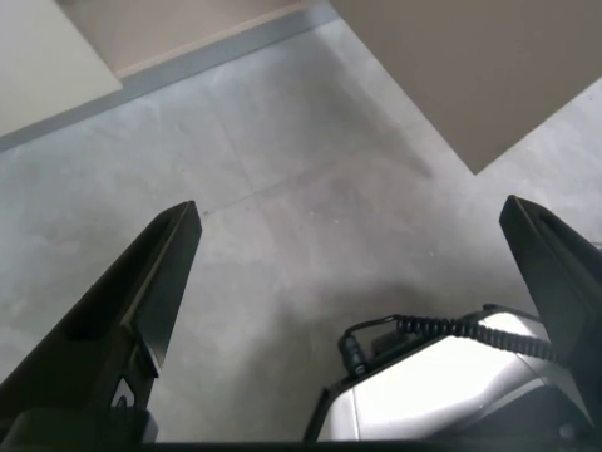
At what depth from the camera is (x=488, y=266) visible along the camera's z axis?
718 millimetres

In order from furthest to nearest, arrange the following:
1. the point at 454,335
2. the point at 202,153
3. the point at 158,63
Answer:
the point at 202,153 → the point at 158,63 → the point at 454,335

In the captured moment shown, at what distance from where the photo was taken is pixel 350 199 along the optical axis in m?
0.755

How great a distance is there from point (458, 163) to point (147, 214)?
58.4 cm

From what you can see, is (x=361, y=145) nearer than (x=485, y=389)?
No

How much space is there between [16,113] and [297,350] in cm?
57.3

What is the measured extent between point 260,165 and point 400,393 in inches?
18.38

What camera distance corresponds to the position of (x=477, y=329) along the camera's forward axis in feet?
1.662

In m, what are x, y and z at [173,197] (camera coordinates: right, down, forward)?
(-0.228, -0.051, 0.742)

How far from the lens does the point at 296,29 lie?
2.654 feet

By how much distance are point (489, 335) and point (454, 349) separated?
48mm

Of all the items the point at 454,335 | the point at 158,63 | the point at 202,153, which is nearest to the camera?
the point at 454,335

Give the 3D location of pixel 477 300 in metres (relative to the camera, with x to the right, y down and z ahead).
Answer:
(0.312, 0.132, 0.703)

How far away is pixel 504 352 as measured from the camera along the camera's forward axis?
1.726 feet

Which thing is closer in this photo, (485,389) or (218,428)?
(485,389)

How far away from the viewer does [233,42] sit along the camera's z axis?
2.297 ft

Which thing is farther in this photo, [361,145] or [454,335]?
[361,145]

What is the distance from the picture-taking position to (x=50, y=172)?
2.511ft

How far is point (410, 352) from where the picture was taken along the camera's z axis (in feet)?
1.703

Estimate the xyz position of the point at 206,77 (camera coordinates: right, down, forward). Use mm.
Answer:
(-187, -295, 817)

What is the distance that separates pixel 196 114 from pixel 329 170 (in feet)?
0.913

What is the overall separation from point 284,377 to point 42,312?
42.6 centimetres

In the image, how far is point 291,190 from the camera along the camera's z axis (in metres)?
0.760
